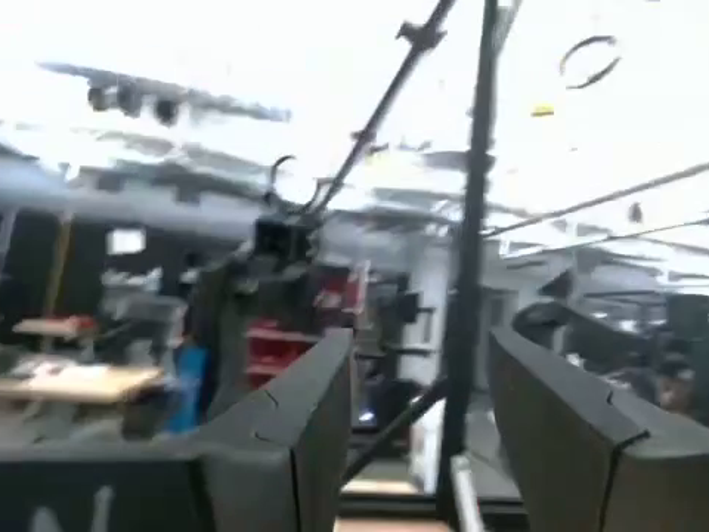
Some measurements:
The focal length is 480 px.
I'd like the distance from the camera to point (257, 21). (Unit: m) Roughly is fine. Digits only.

3.80

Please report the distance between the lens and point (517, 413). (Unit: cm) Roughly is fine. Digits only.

9

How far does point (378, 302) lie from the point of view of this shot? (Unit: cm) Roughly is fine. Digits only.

439

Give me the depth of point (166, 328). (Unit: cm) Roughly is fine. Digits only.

322

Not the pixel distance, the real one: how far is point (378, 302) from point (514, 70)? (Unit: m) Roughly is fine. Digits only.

2.27

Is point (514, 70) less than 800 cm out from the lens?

Yep.

